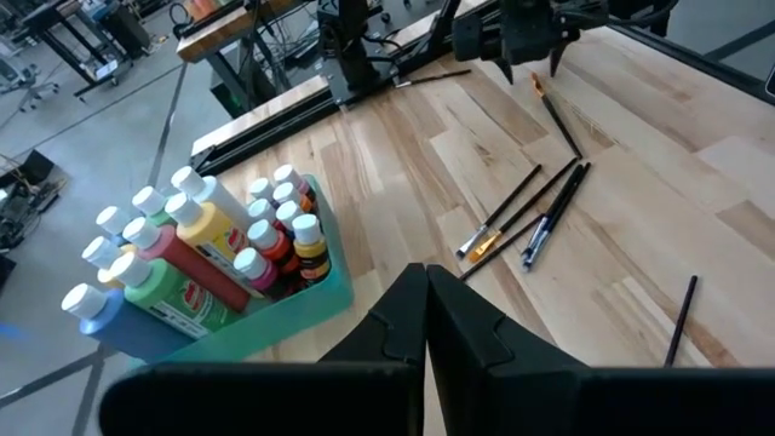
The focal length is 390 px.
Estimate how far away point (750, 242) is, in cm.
32.7
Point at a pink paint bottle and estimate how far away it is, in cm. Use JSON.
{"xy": [259, 270], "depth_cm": 40.9}
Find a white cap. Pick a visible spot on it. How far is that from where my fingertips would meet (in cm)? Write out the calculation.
Where the fingertips would meet: pixel (426, 289), depth ~ 11.0 cm
White cap: pixel (85, 300), depth ~ 35.7 cm
Ahead = object depth - fingertip depth = 35.7 - 11.0 = 24.7 cm
Right of the fingertips ~ -29.1 cm
Down from the fingertips ~ 5.4 cm
Total distance = sqrt(ahead**2 + right**2 + down**2) = sqrt(24.7**2 + (-29.1)**2 + 5.4**2) = 38.5 cm
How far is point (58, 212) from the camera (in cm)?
301.2
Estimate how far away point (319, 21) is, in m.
0.619
